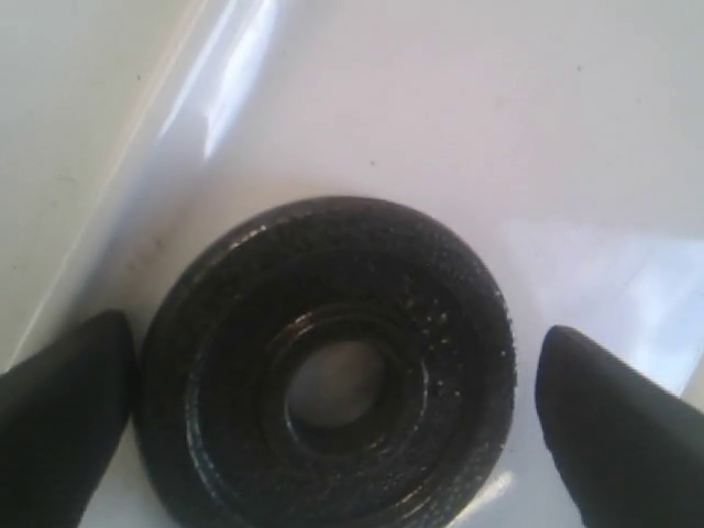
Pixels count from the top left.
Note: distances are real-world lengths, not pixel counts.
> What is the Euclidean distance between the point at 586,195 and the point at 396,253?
2.5 inches
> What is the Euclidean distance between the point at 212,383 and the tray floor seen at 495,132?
3.4 inches
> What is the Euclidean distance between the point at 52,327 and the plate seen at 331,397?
2.4 inches
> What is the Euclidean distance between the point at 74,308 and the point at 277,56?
2.7 inches
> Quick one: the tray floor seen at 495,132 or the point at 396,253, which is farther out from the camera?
the tray floor seen at 495,132
